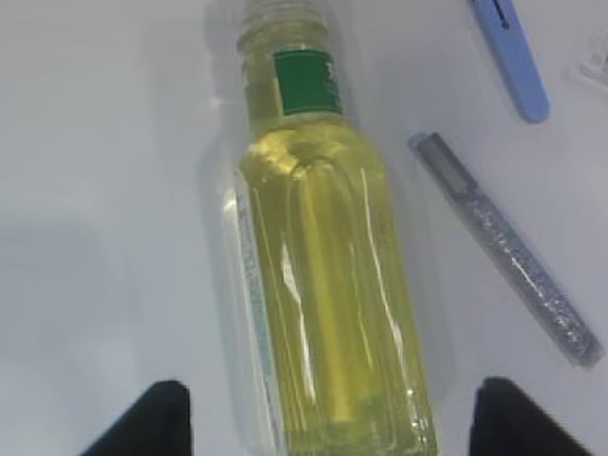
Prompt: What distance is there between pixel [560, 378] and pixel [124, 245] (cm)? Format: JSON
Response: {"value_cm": 20.6}

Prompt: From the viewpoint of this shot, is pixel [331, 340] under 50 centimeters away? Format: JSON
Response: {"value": true}

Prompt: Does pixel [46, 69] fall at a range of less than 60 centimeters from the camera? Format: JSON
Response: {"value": true}

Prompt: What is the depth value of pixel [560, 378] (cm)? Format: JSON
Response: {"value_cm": 35.3}

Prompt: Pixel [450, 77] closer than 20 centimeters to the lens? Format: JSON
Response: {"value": false}

